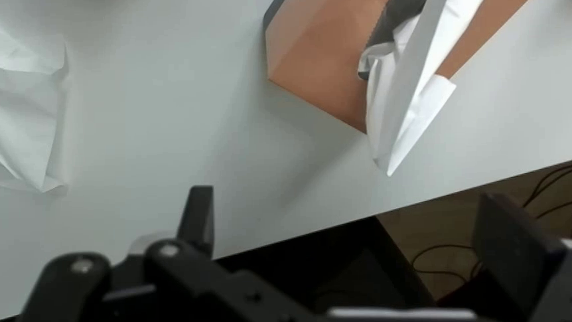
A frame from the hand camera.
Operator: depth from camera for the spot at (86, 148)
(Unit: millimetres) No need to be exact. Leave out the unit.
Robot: 539
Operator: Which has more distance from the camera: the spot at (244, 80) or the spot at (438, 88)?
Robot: spot at (244, 80)
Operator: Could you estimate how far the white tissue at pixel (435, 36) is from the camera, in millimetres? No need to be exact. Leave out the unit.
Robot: 285
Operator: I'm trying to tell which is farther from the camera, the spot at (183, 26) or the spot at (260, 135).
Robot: spot at (260, 135)
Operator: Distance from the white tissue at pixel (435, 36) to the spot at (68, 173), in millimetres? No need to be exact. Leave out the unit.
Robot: 448
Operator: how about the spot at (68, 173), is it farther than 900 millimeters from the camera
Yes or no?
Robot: no
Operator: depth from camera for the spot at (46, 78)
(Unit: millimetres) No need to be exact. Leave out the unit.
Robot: 450
